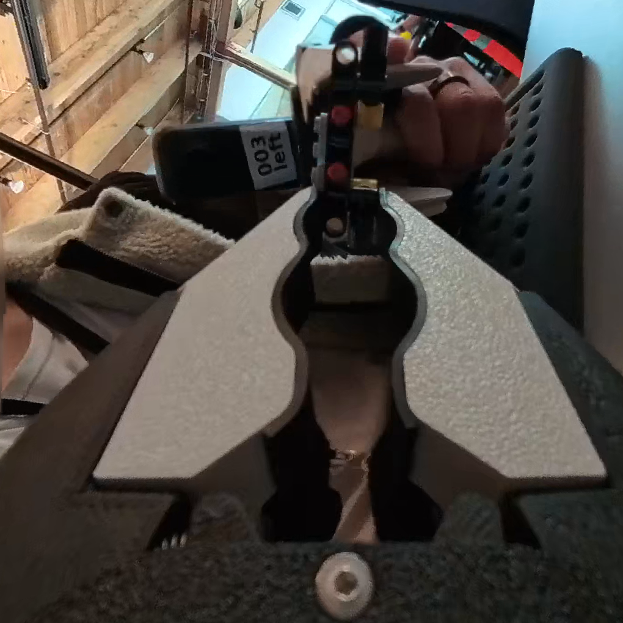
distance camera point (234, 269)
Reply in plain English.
4.0 inches or so.
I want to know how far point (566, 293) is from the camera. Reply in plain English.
8.7 inches, roughly.
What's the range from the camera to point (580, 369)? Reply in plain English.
I'd say 3.0 inches.
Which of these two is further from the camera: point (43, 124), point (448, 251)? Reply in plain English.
It would be point (43, 124).
